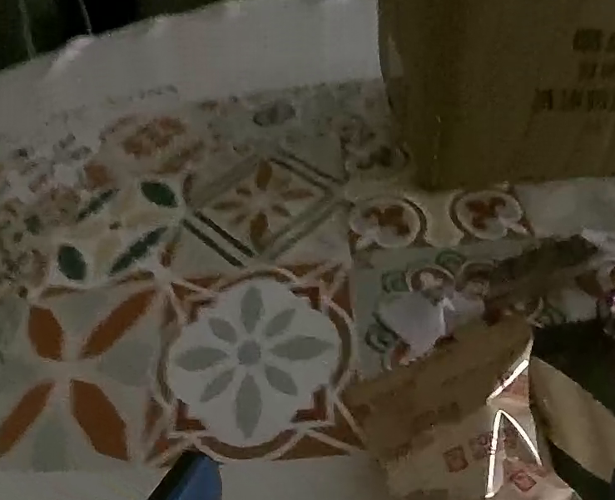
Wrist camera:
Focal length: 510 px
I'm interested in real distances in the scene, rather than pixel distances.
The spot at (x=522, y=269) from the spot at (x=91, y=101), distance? 0.41m.
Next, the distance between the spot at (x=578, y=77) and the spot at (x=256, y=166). 0.19m.
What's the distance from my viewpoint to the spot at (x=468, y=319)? 0.19m.
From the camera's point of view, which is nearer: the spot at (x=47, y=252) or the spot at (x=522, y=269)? The spot at (x=522, y=269).
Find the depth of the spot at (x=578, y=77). 0.21m.
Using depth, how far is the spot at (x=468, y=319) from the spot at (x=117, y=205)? 0.22m.
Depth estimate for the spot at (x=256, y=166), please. 0.31m.
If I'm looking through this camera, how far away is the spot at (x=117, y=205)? 0.30m.
